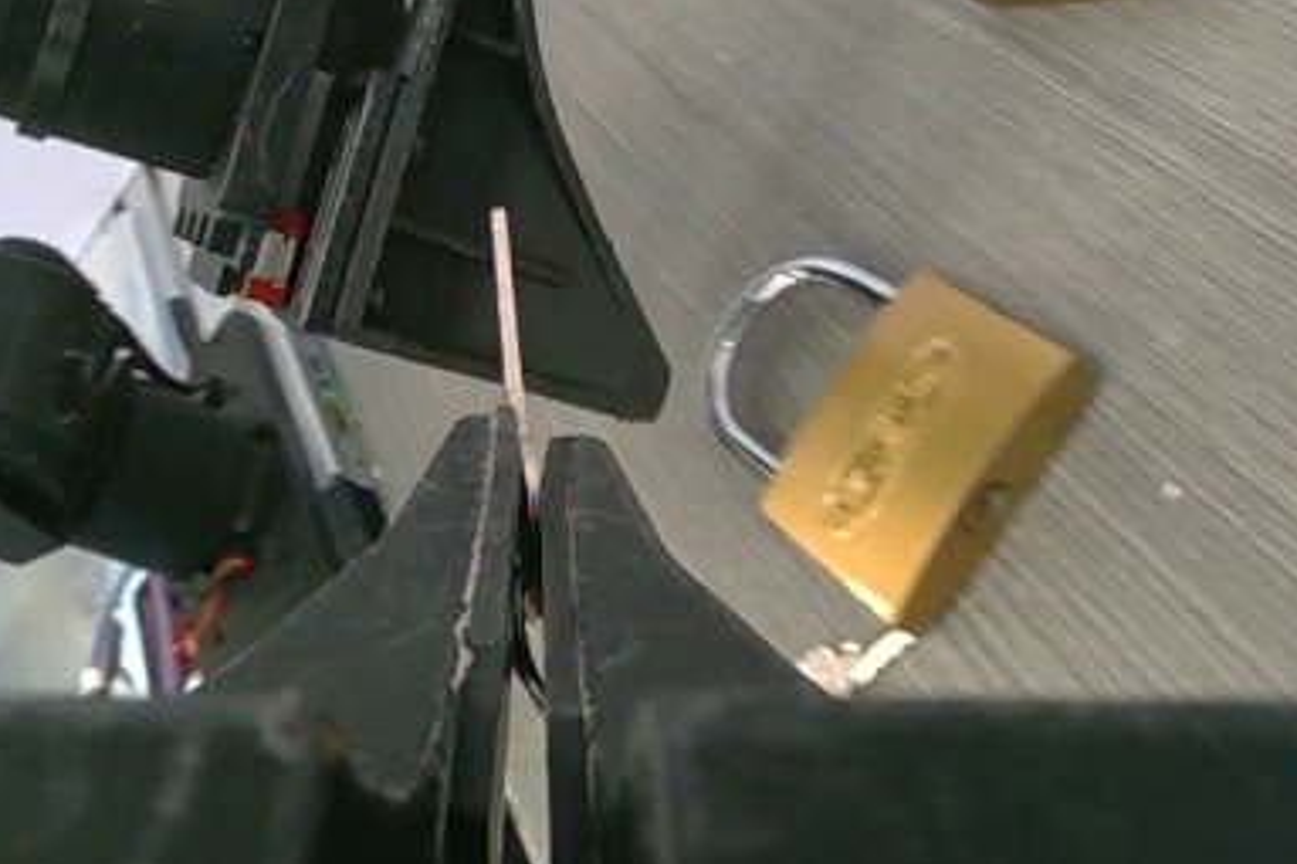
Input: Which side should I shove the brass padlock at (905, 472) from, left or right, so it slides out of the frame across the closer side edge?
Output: left
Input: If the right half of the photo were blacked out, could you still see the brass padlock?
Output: no
